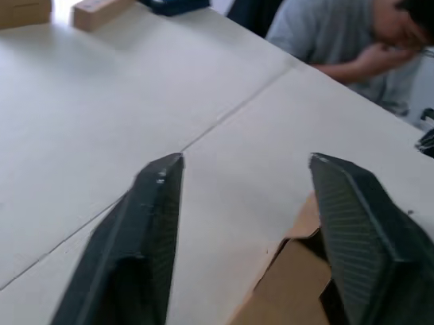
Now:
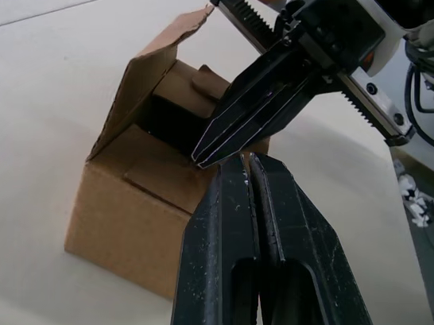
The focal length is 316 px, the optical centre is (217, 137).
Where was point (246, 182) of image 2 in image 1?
on the gripper
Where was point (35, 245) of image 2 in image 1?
out of view
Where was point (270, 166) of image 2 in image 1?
on the gripper
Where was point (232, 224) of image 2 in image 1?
on the gripper
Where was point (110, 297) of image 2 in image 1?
out of view
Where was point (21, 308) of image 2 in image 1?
out of view
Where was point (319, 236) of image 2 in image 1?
on the gripper
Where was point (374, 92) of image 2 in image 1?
out of view
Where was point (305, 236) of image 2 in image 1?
on the gripper
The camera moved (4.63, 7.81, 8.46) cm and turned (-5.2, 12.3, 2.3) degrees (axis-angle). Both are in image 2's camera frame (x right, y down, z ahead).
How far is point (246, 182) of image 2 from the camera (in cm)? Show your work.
Match in image 1: it moves with the camera, so can't triangulate
Depth: about 7.4 cm
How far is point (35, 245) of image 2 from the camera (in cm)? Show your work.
Match in image 1: out of view, so can't triangulate
Depth: about 13.9 cm
